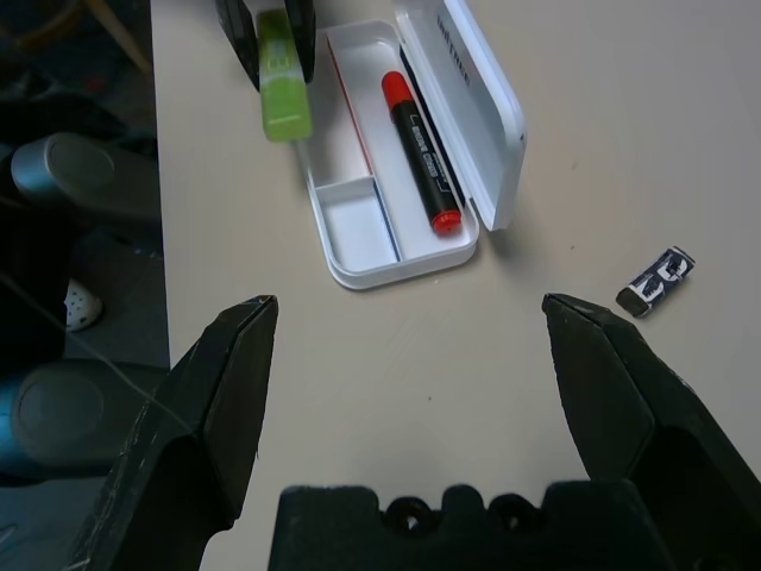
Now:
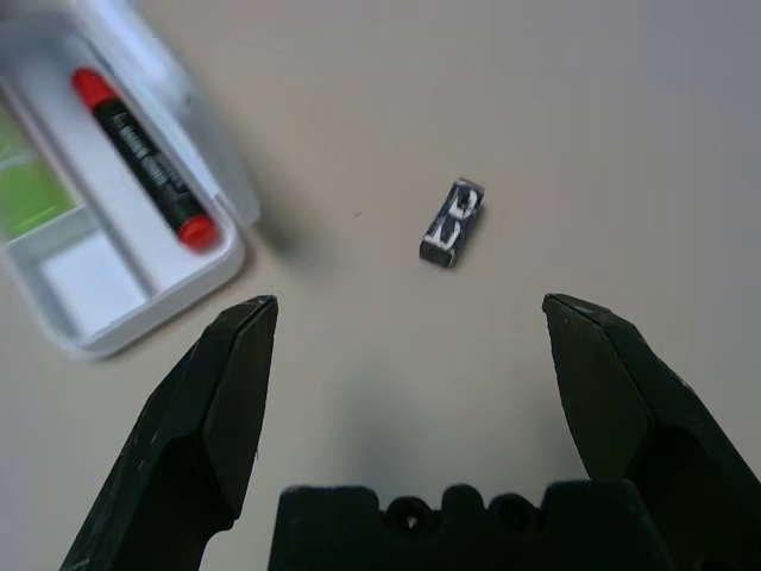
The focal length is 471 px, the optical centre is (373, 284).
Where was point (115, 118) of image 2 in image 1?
[411, 117]
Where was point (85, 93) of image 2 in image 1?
[389, 92]
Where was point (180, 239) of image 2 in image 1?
[432, 224]
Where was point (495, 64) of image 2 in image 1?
[742, 154]
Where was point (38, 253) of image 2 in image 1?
[330, 200]
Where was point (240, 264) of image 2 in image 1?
[469, 257]
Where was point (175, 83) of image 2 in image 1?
[513, 124]
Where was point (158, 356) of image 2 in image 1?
[391, 303]
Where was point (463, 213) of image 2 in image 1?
[669, 277]
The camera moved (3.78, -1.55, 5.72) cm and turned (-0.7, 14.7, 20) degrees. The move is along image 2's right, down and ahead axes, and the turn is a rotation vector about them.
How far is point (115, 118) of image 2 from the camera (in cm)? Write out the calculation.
Same point in image 1: (411, 117)
Lens distortion: small
Without the rotation = (411, 117) rotated by (0.7, -14.7, -20) degrees = (228, 124)
Shift in x = 228 - 115 = 113 px
Pixels from centre = 228 - 373 = -145 px
Depth = (focal length * move right - pixels from centre * move ahead) / shift = (471 * 3.78 - (-145) * 5.72) / 113 = (1780.38 - (-829.4)) / 113 = 2609.78 / 113 = 23.1 cm
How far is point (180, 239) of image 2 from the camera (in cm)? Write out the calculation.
Same point in image 1: (432, 224)
Lens distortion: small
Without the rotation = (432, 224) rotated by (0.7, -14.7, -20) degrees = (288, 222)
Shift in x = 288 - 180 = 108 px
Pixels from centre = 288 - 373 = -85 px
Depth = (focal length * move right - pixels from centre * move ahead) / shift = (471 * 3.78 - (-85) * 5.72) / 108 = (1780.38 - (-486.2)) / 108 = 2266.58 / 108 = 21.0 cm
